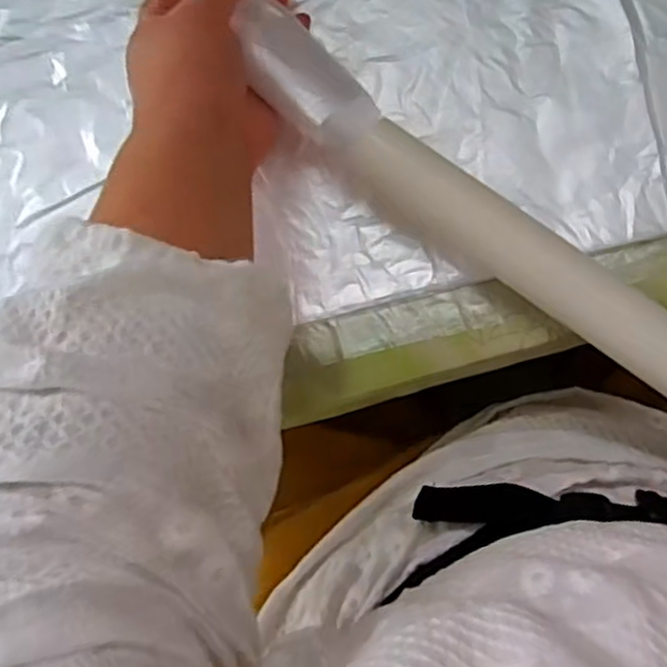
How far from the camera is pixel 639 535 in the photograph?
1.040ft

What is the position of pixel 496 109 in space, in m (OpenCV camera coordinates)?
(0.103, -0.142, 0.422)

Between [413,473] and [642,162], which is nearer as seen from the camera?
[642,162]

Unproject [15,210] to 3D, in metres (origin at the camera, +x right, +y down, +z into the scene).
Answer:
(-0.183, -0.079, 0.474)

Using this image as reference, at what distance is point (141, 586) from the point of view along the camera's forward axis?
277mm

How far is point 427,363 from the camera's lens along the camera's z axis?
0.416 metres

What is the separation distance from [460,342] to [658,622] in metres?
0.197

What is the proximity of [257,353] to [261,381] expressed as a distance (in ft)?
0.044

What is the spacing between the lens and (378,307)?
0.426m

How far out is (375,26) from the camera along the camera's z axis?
445 mm

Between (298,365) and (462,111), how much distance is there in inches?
7.25

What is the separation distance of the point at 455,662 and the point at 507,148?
288 mm

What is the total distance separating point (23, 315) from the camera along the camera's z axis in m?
0.323

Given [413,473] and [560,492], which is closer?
[560,492]

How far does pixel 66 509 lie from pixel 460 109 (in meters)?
0.297

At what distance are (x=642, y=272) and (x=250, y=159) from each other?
9.22 inches

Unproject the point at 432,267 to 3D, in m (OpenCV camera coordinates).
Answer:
(0.061, -0.040, 0.418)

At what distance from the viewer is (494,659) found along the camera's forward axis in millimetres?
246

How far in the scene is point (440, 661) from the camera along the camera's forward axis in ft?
0.816

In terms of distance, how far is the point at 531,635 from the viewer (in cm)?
24.6
